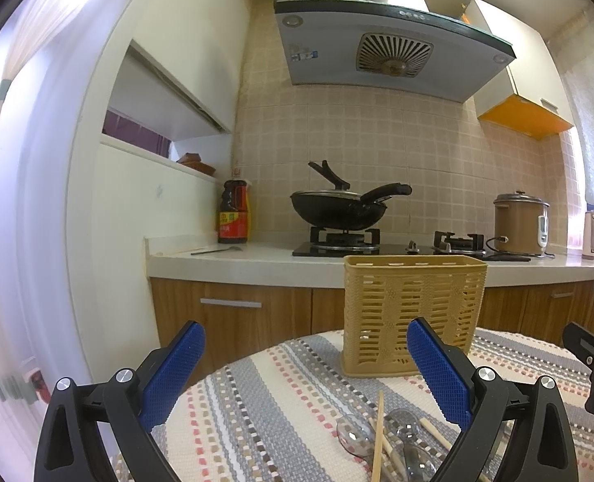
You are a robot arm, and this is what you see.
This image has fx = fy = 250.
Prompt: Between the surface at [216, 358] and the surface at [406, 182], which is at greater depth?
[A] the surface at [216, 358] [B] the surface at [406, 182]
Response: B

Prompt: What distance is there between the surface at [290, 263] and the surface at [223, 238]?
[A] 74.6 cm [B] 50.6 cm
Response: B

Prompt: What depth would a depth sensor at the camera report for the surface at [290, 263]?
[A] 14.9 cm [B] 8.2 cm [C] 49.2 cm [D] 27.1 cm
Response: C

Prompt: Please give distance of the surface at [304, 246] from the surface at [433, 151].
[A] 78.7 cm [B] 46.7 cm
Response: A

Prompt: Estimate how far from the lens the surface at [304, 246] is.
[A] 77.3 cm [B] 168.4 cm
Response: A

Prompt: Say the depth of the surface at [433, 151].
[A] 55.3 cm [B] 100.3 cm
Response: B

